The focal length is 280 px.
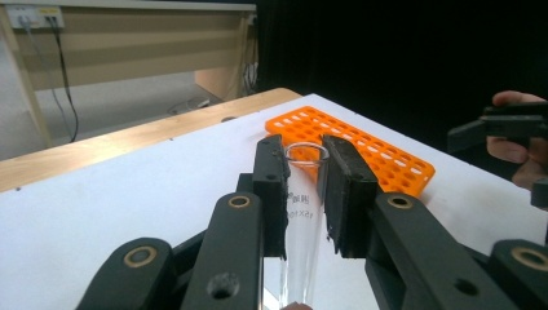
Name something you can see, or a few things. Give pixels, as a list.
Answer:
- clear glossy glass test tube [297,213]

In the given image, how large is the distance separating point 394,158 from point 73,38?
1453mm

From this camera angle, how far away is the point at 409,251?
0.057 meters

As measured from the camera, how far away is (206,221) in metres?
0.332

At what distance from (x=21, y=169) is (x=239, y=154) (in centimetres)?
30.2

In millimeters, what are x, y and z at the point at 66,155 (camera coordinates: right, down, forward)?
(-314, 1, 422)

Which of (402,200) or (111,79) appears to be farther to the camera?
(111,79)

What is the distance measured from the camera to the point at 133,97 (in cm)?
197.8

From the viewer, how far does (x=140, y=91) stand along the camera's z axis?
2.087 metres

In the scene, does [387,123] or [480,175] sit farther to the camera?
[387,123]

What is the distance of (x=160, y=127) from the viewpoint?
0.526 meters

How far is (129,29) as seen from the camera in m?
1.373

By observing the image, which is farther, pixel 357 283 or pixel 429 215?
pixel 357 283

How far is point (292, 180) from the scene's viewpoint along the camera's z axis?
0.091 metres

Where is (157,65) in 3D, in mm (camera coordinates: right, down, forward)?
(-655, -505, 1566)

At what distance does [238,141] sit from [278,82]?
3.820ft

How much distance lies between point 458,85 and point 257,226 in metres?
1.162

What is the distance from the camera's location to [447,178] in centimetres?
47.8
